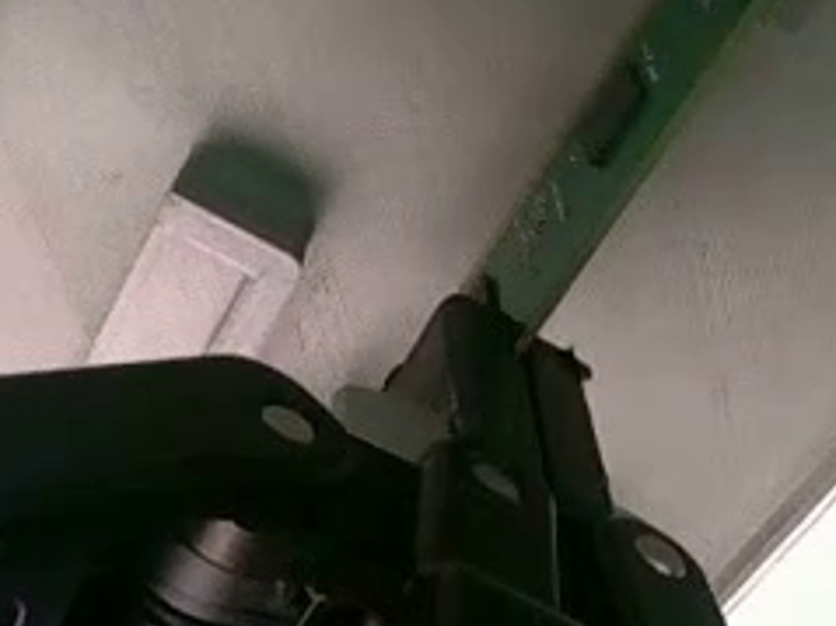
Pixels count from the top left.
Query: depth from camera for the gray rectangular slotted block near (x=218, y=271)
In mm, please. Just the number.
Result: 162
